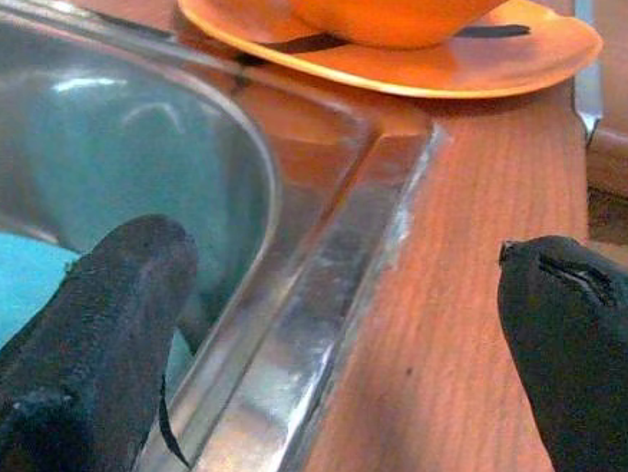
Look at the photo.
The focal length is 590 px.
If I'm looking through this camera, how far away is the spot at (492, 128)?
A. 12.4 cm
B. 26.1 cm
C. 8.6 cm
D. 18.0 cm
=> B. 26.1 cm
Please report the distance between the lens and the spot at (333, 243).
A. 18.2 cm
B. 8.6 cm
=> A. 18.2 cm
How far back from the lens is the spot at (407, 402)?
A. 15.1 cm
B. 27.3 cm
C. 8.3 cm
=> A. 15.1 cm
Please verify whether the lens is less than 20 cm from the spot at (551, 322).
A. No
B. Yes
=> B. Yes
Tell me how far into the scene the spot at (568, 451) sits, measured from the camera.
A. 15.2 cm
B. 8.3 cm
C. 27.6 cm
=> B. 8.3 cm
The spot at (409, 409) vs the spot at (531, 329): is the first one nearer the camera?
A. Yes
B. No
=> B. No
